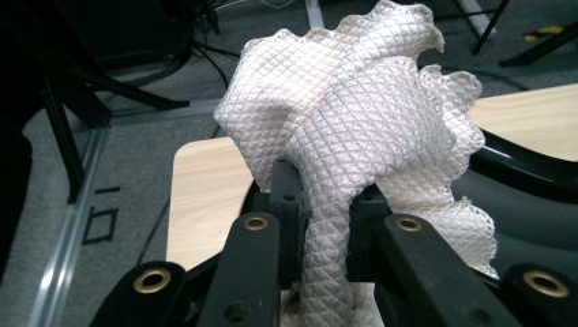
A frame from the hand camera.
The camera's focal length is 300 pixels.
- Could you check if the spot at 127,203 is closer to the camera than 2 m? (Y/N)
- Y.
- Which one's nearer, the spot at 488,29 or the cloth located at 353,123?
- The cloth located at 353,123.
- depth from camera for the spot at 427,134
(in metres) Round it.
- ~0.09 m.
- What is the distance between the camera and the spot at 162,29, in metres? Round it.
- ~1.27 m.
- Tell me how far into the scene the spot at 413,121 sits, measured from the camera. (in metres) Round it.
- ~0.09 m.
